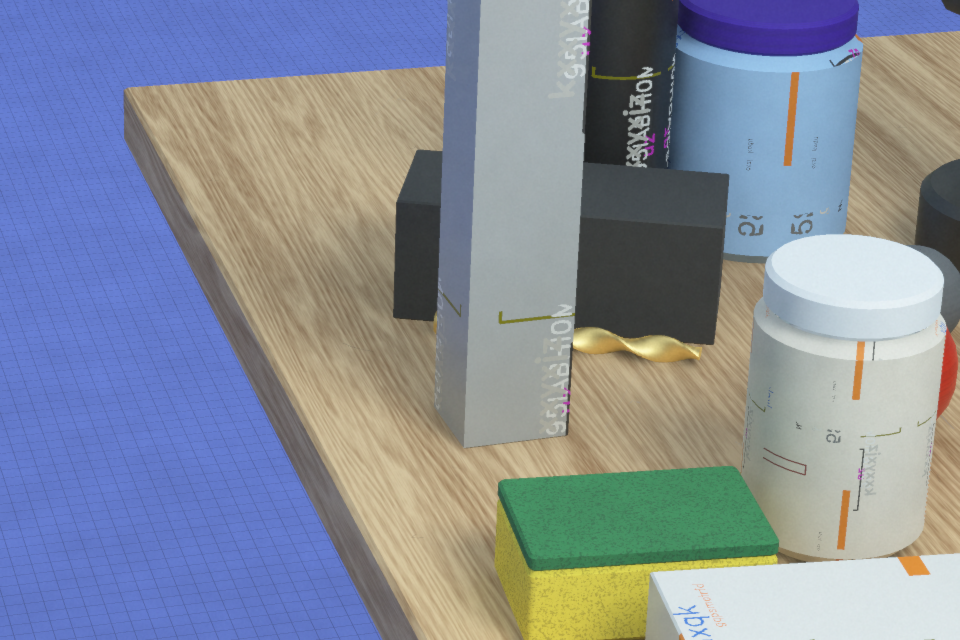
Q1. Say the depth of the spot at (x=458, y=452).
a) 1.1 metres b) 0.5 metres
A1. a) 1.1 metres

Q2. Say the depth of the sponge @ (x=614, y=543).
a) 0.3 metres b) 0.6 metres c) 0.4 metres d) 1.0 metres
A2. d) 1.0 metres

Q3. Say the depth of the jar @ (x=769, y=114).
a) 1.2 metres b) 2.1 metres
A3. a) 1.2 metres

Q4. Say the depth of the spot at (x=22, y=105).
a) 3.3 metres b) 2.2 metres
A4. a) 3.3 metres

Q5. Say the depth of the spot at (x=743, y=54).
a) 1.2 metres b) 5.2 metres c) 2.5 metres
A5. a) 1.2 metres

